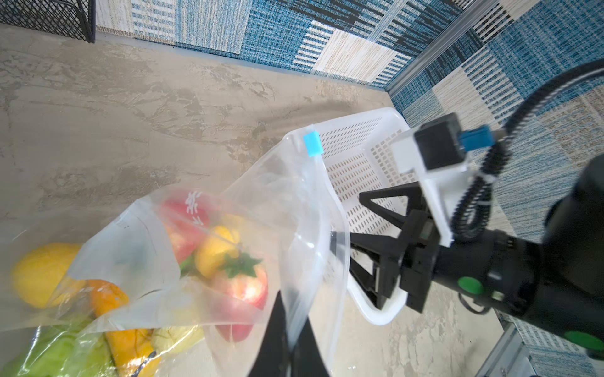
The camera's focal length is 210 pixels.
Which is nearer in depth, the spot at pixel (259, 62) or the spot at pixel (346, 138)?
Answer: The spot at pixel (346, 138).
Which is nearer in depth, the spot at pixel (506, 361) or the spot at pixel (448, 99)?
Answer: The spot at pixel (506, 361).
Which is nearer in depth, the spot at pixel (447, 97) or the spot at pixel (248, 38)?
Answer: The spot at pixel (248, 38).
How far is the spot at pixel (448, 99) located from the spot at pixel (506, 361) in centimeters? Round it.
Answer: 64 centimetres.
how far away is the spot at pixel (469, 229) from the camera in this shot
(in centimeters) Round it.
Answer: 17 centimetres.
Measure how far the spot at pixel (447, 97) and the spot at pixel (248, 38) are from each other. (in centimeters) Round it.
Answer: 60 centimetres.
